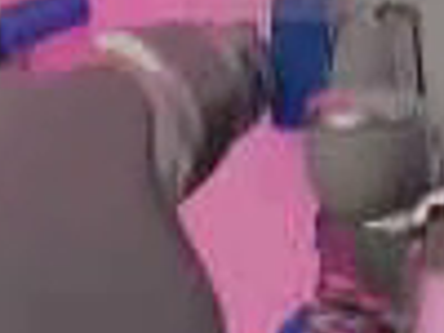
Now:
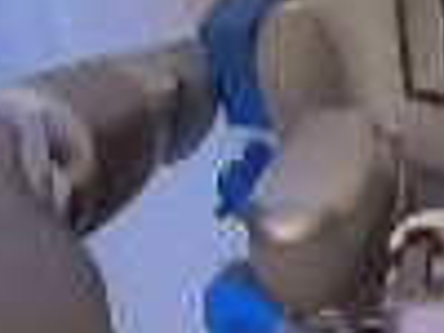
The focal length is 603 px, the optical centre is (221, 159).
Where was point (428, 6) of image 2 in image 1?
out of view
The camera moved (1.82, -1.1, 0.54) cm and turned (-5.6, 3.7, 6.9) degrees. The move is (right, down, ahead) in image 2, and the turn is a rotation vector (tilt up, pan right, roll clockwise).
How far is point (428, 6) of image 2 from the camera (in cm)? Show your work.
Match in image 1: out of view, so can't triangulate
Estimated depth ≈ 10.7 cm
